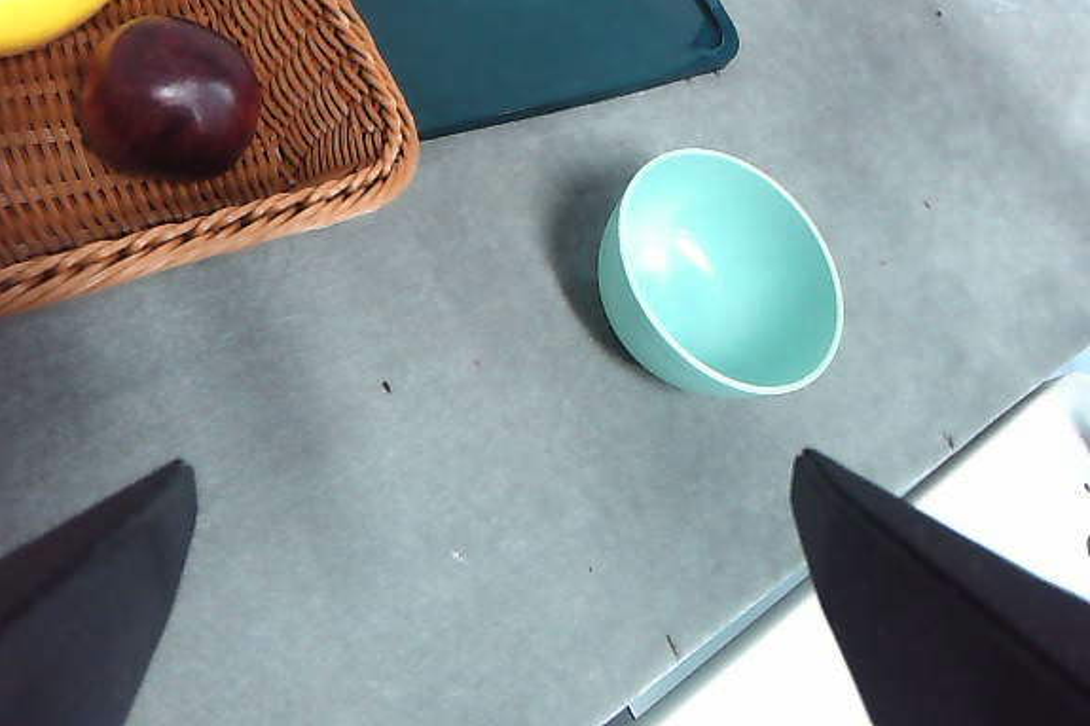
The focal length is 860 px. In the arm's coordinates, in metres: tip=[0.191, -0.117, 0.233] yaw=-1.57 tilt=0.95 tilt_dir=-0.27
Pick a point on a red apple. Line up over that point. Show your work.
Red apple: pixel (169, 108)
Where the gripper would land: (279, 664)
Error right in the image ≈ -0.069 m
Error up in the image ≈ 0.162 m
Image right, in the arm's axes = (cos(yaw), sin(yaw)) = (cos(-1.57), sin(-1.57)) = (0.001, -1.000)
Image up, in the arm's axes = (-sin(yaw), cos(yaw)) = (1.000, 0.001)
Move = error right * image right + error up * image up = -0.069 * (0.001, -1.000) + 0.162 * (1.000, 0.001) = (0.162, 0.069) m
Goal = tip + move = (0.191, -0.117) + (0.162, 0.069) = (0.353, -0.048) m
Distance to move = sqrt(0.162^2 + 0.069^2) = 0.176 m
Lined up before moving (within 0.02 m)? 0.176 >= 0.02, so no
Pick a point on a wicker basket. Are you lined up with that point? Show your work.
Wicker basket: pixel (4, 218)
Where the gripper would land: (279, 664)
Error right in the image ≈ -0.119 m
Error up in the image ≈ 0.140 m
Image right, in the arm's axes = (cos(yaw), sin(yaw)) = (cos(-1.57), sin(-1.57)) = (0.001, -1.000)
Image up, in the arm's axes = (-sin(yaw), cos(yaw)) = (1.000, 0.001)
Move = error right * image right + error up * image up = -0.119 * (0.001, -1.000) + 0.140 * (1.000, 0.001) = (0.140, 0.119) m
Goal = tip + move = (0.191, -0.117) + (0.140, 0.119) = (0.331, 0.002) m
Distance to move = sqrt(0.140^2 + 0.119^2) = 0.184 m
Lined up (within 0.02 m)? 0.184 >= 0.02, so no
